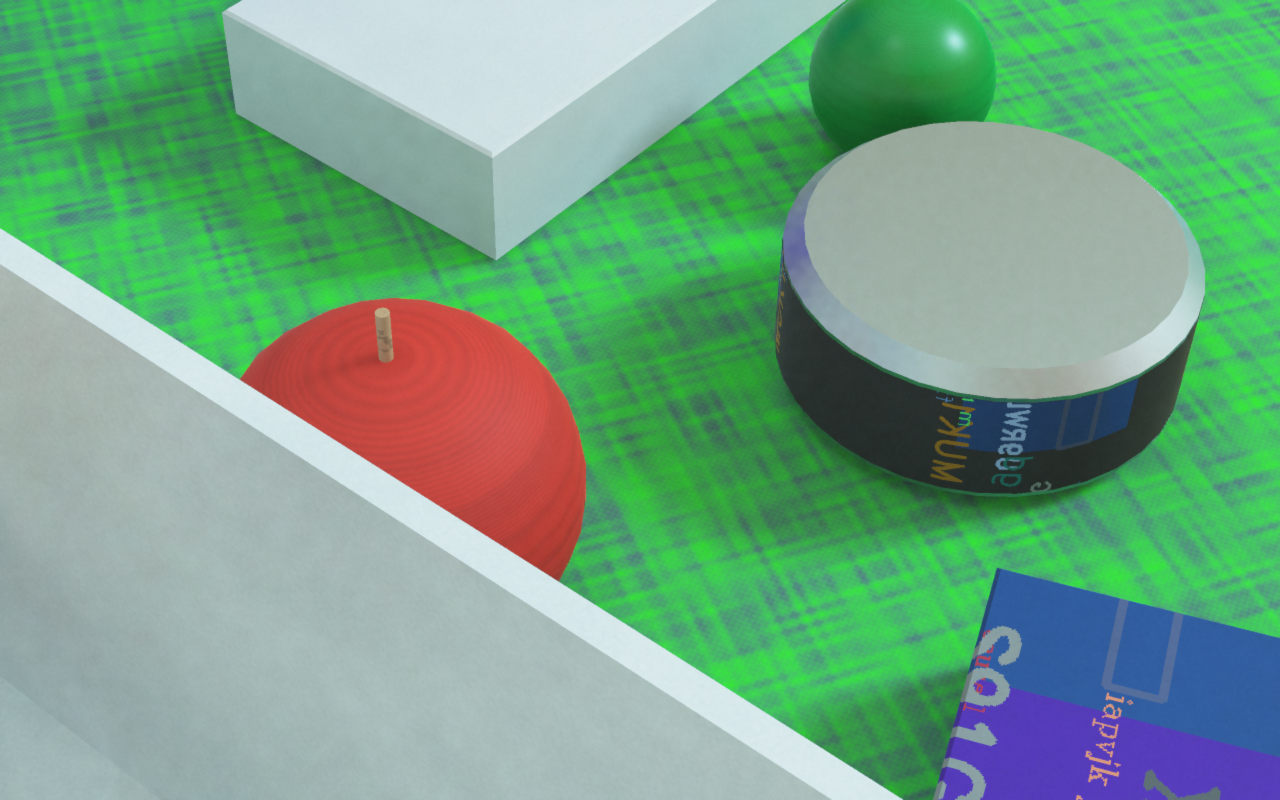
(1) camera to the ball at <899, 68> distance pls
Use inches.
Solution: around 19 inches
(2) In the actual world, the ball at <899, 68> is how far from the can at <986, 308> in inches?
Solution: around 3 inches
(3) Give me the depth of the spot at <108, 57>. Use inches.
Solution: around 21 inches
